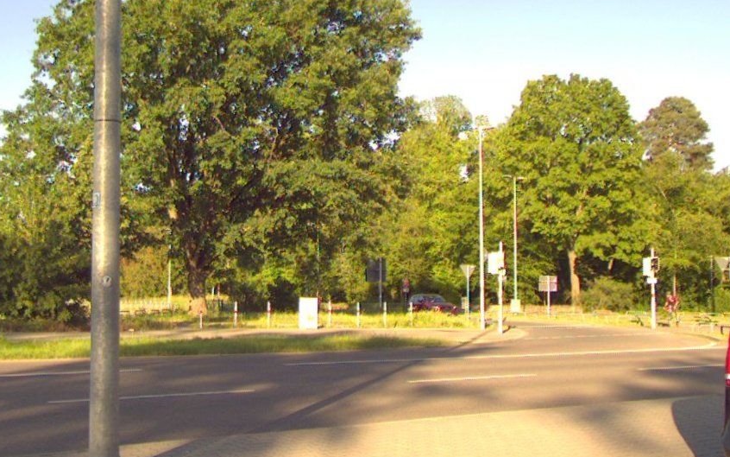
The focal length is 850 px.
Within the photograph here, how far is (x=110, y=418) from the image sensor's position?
8179 millimetres

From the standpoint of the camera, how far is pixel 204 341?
19581mm

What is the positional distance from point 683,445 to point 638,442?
0.36 m

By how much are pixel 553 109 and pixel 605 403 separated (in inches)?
2923

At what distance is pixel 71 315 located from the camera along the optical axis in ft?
85.1

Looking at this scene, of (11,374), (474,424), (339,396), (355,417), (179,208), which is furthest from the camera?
(179,208)

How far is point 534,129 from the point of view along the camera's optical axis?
82.6 meters

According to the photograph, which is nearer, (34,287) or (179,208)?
(34,287)

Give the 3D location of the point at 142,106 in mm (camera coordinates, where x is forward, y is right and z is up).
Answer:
(36022, -9584, 5130)

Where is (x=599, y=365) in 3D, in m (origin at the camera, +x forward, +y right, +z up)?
(16.33, 4.10, -2.38)

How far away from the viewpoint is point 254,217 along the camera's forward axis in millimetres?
42686

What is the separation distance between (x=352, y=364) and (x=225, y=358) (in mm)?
2477

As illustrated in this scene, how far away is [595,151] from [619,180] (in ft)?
11.6

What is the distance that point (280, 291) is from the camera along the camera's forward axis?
53603 millimetres

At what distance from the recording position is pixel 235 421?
8411mm

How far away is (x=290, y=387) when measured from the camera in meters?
11.4

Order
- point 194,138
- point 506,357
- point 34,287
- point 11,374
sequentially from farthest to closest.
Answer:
point 194,138 > point 34,287 > point 506,357 > point 11,374

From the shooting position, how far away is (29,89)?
141ft

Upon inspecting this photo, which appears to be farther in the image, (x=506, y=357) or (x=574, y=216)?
(x=574, y=216)

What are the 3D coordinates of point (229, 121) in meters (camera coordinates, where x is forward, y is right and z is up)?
(39.38, -6.26, 4.82)

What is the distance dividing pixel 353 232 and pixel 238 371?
30.5 metres

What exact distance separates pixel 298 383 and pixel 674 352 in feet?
37.1

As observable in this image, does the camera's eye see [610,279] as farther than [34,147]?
Yes
